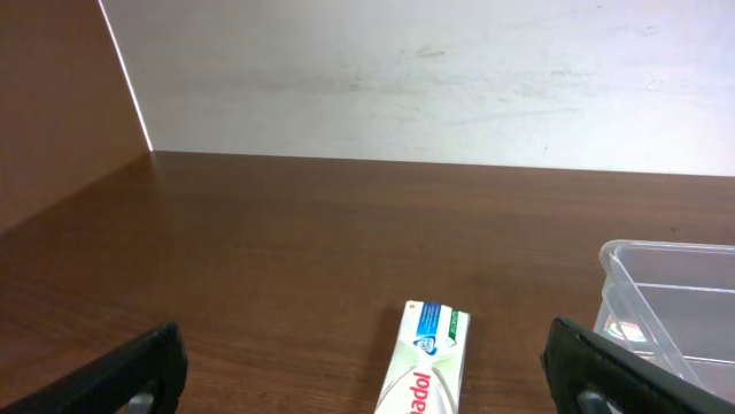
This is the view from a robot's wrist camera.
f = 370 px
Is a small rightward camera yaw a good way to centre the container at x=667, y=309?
Yes.
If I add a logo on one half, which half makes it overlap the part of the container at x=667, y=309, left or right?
Right.
